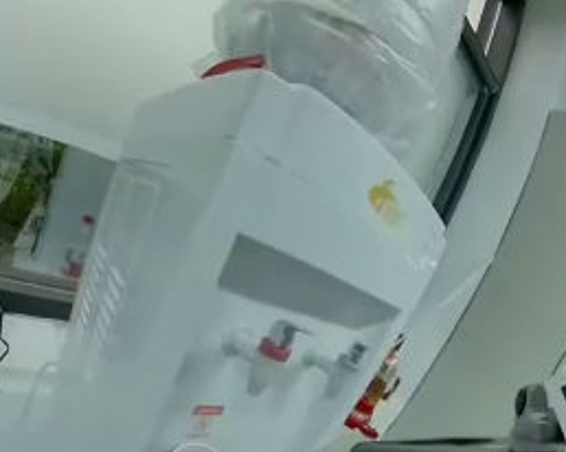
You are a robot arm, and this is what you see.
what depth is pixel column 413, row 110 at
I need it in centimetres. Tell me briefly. Pixel column 413, row 110 has a depth from the camera of 35.2 centimetres.
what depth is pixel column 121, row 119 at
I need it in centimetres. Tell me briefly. Pixel column 121, row 119 has a depth from the camera of 75.0 centimetres.
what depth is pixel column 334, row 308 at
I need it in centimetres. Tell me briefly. Pixel column 334, row 308 has a depth from the camera of 32.4 centimetres.
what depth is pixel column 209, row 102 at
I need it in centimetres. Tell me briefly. Pixel column 209, row 102 has a depth from the camera of 23.4 centimetres.
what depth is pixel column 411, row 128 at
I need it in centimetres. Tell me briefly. Pixel column 411, row 128 has a depth from the camera of 36.0 centimetres.
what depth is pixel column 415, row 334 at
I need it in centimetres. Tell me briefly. Pixel column 415, row 334 has a depth from the camera of 143.1 centimetres.
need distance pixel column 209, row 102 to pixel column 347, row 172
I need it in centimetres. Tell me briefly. distance from pixel column 209, row 102 to pixel column 347, row 172 is roughly 10.7 centimetres
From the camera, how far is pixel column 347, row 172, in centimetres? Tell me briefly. The camera is separated from pixel column 347, row 172 by 25.3 centimetres.
